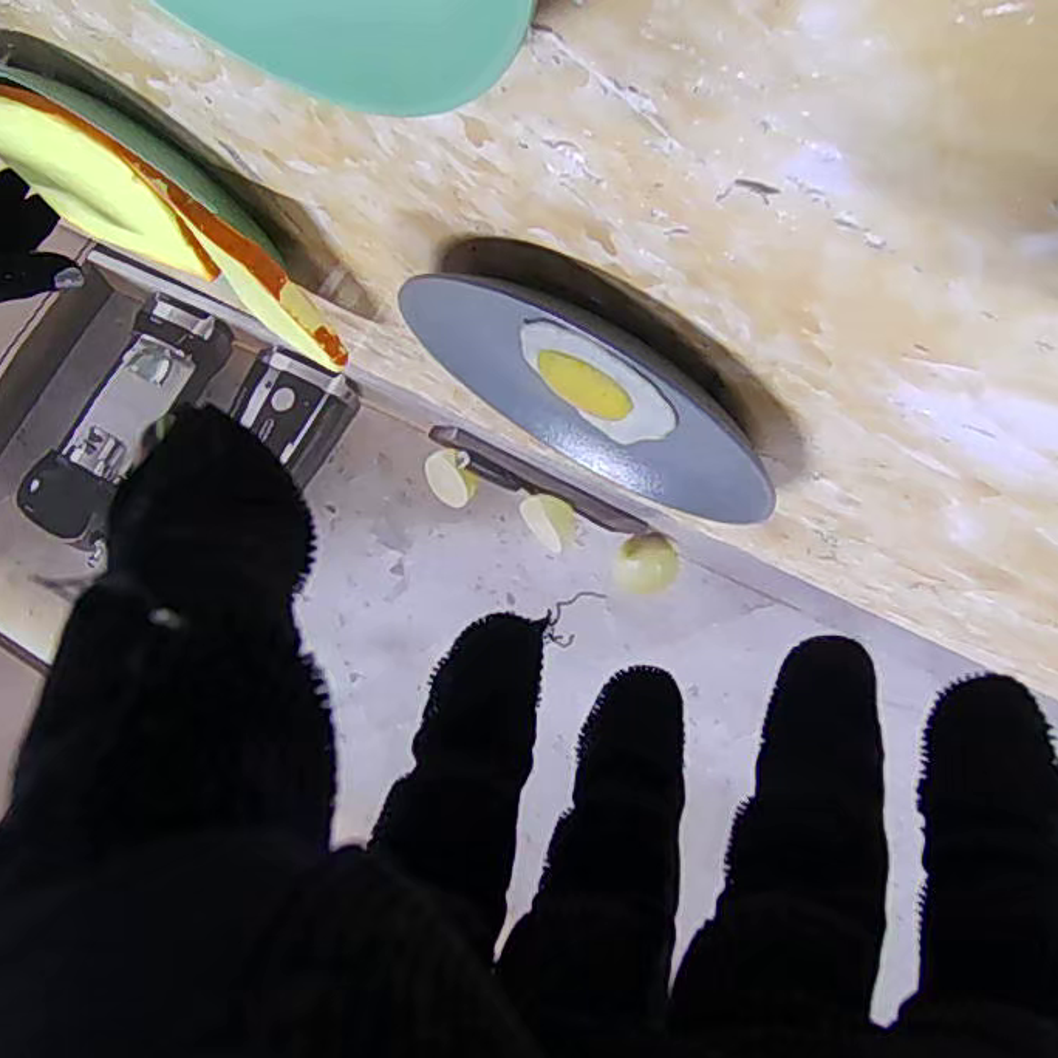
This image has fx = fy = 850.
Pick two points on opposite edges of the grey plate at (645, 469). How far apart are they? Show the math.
Real size ≈ 16.7 cm
Opposite edges: (410, 280), (773, 502)
Apparent size = √((773 - 410)² + (502 - 280)²) = 426 px
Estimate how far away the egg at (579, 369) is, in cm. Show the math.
Real size ≈ 7.7 cm
Opposite edges: (524, 326), (663, 437)
Apparent size = √((663 - 524)² + (437 - 326)²) = 178 px
Depth = focal length × real size / apparent size = 850 × 7.7 / 178 = 36.8 cm
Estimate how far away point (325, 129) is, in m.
0.287
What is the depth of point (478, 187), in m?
0.269
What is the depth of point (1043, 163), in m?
0.147
